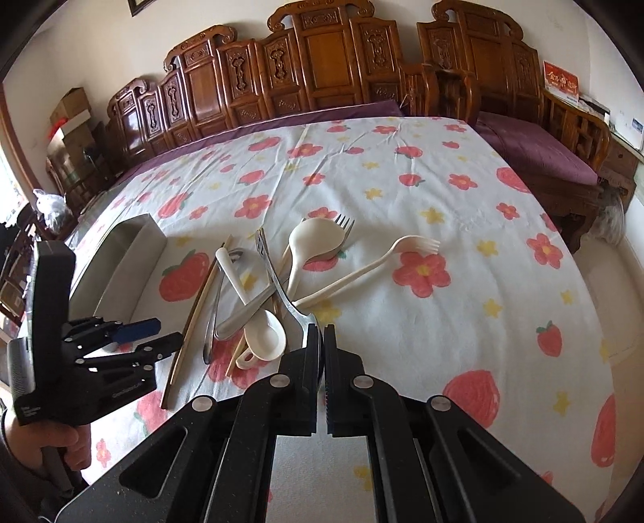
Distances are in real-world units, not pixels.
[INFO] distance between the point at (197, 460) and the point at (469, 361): 18.4 centimeters
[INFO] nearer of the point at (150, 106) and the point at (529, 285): The point at (529, 285)
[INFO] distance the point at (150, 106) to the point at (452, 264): 181.7 centimeters
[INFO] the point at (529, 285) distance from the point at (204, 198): 47.9 centimeters
